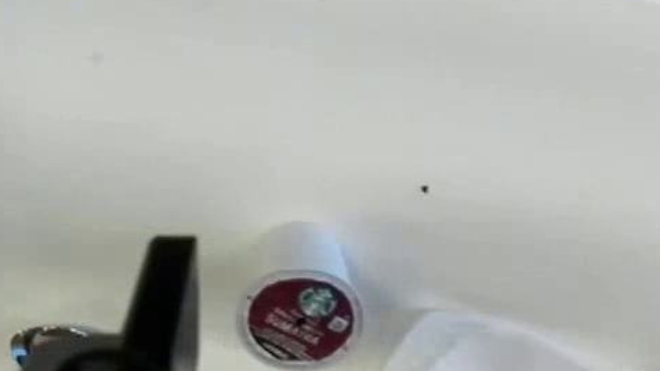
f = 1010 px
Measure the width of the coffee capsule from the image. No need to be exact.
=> about 46 millimeters
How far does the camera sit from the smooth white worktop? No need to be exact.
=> about 395 millimeters
